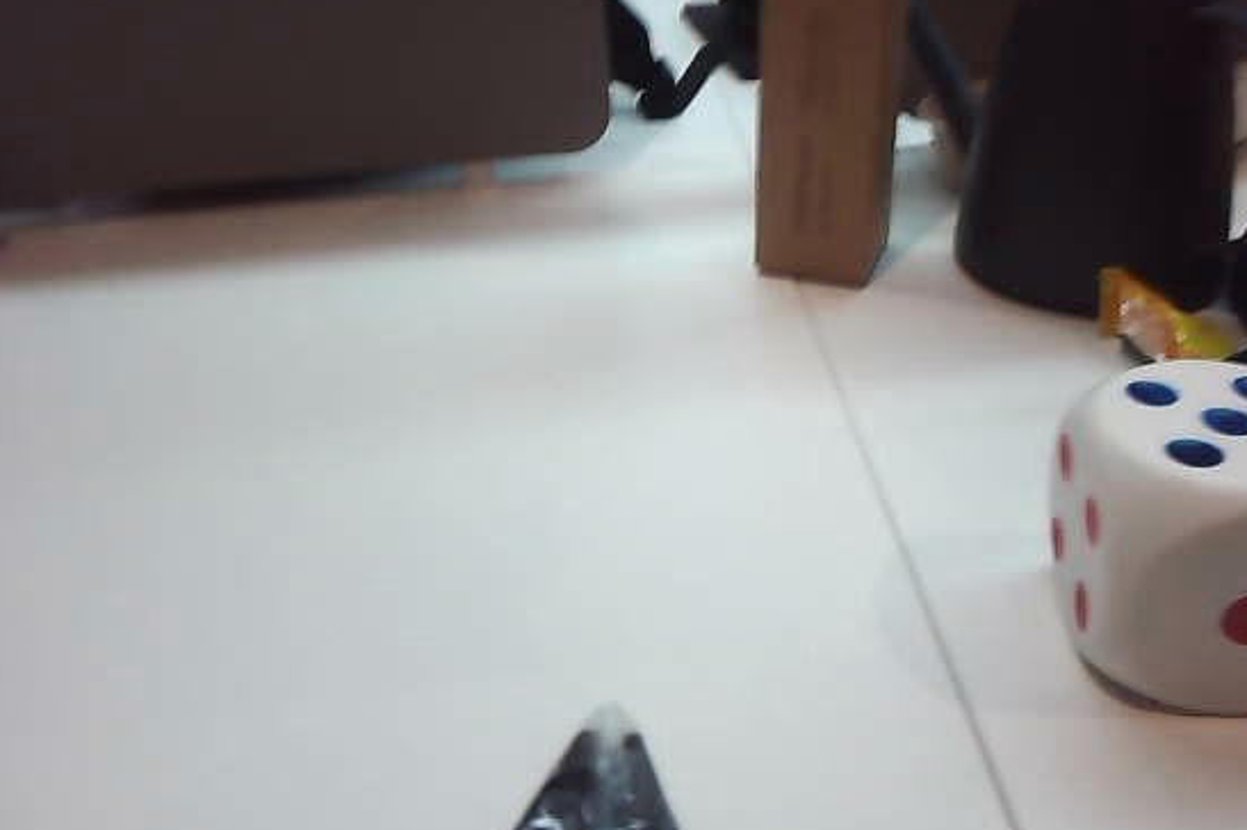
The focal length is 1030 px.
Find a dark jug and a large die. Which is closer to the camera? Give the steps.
Dark jug: pixel (1104, 135), depth ≈ 52.4 cm
Large die: pixel (1229, 539), depth ≈ 28.9 cm
Depths: 28.9 < 52.4
Answer: large die
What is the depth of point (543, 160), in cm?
82.7
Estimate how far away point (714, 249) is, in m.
0.661
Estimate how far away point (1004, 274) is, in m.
0.582
